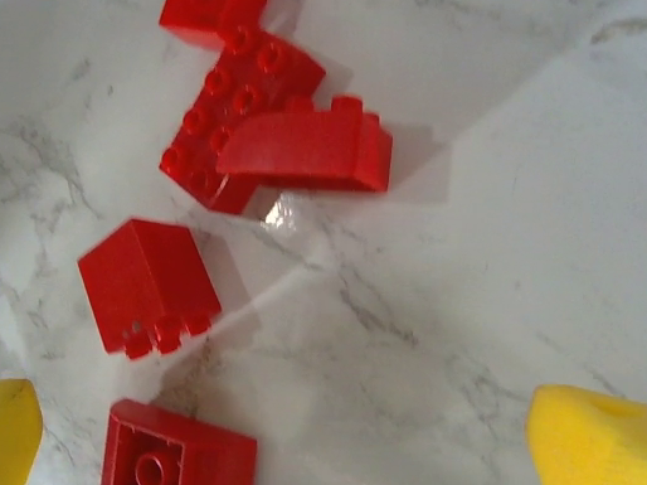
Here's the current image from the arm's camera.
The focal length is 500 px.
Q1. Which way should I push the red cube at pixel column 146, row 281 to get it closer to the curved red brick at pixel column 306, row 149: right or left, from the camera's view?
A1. right

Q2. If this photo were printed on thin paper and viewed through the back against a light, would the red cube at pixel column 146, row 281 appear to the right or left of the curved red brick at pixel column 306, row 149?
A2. right

